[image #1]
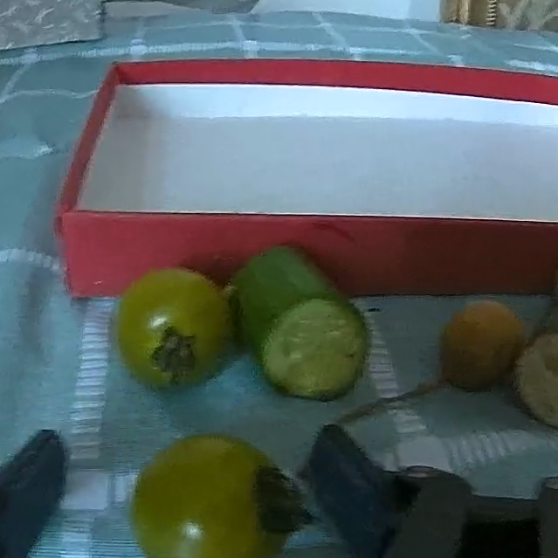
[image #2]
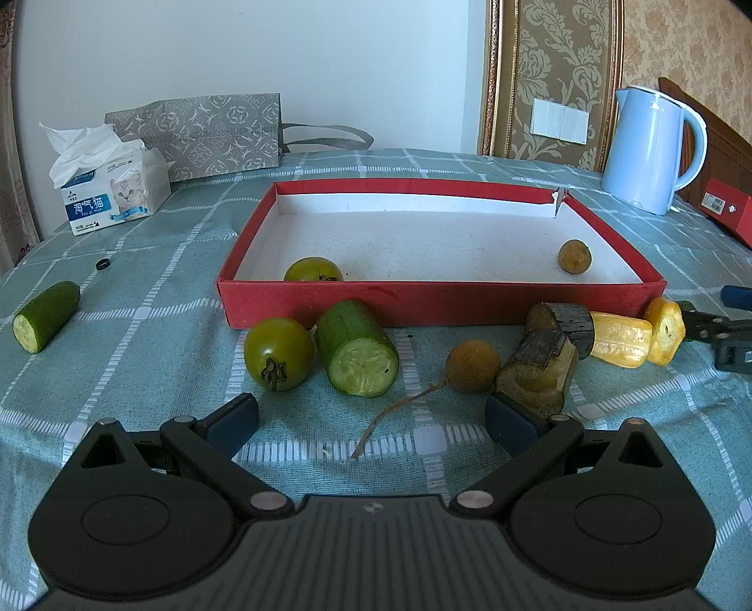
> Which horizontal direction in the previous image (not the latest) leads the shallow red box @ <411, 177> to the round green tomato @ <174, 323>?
left
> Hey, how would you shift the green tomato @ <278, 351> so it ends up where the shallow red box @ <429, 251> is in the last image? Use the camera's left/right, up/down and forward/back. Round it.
9cm right, then 7cm up, then 13cm forward
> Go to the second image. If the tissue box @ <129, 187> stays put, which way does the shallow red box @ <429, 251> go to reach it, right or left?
left
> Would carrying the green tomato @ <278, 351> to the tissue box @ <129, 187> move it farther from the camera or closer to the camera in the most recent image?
farther
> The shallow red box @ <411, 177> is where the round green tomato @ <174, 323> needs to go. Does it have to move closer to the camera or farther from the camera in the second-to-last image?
farther
